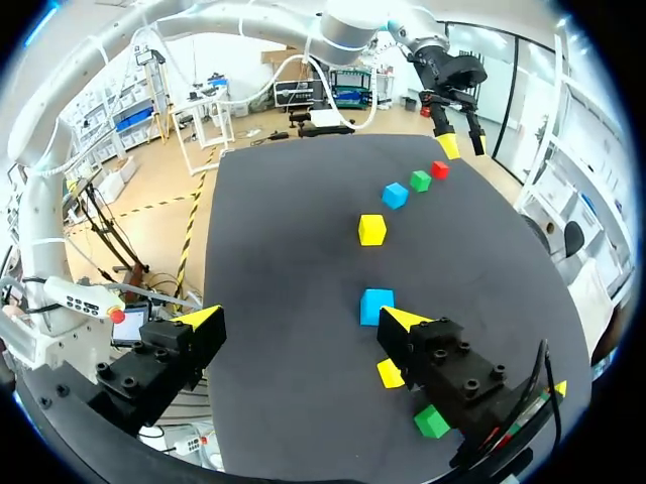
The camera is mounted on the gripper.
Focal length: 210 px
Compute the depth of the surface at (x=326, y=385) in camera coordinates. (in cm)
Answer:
16.9 cm
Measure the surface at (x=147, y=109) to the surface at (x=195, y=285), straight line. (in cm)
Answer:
375.0 cm
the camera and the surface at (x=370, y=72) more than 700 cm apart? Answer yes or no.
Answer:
no
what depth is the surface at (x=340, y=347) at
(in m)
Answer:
0.197 m
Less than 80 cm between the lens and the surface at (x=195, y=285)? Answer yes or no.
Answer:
no
